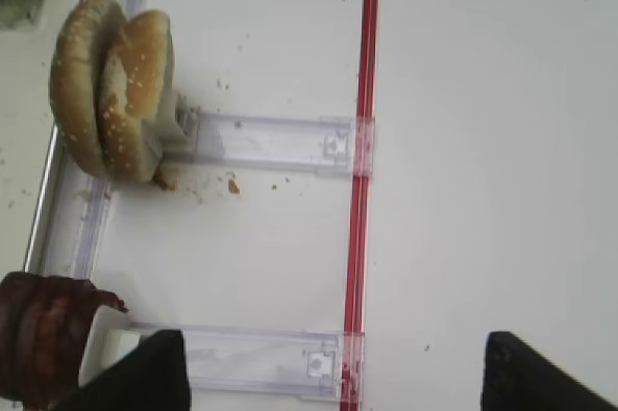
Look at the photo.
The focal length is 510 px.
If I wanted my jaws lined up with the patties at (43,340), how far would I slide sideways? [cm] Tell me briefly.
Close to 13.3 cm left.
Along the tool's pointing axis, how far past the tip is the patties at (43,340)? [cm] Tell me briefly.
About 10.1 cm along the axis.
